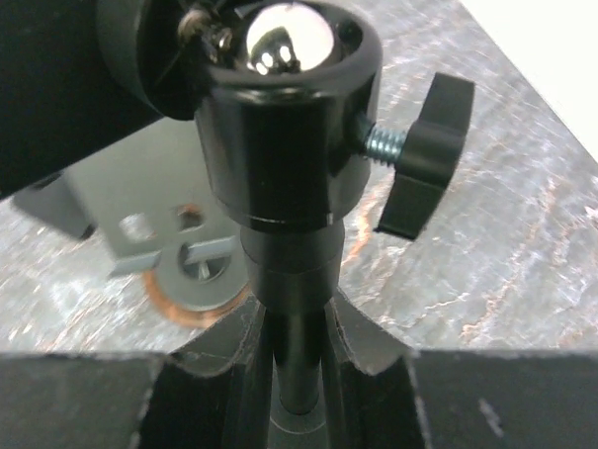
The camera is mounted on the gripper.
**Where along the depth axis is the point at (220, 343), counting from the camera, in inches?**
3.3 inches

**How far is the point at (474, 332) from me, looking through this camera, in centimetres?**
25.0 centimetres

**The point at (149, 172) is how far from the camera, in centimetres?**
18.8 centimetres

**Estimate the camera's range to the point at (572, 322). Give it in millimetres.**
248 millimetres

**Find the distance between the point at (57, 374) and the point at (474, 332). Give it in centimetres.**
26.3 centimetres

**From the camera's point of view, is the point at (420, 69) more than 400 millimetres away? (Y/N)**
N

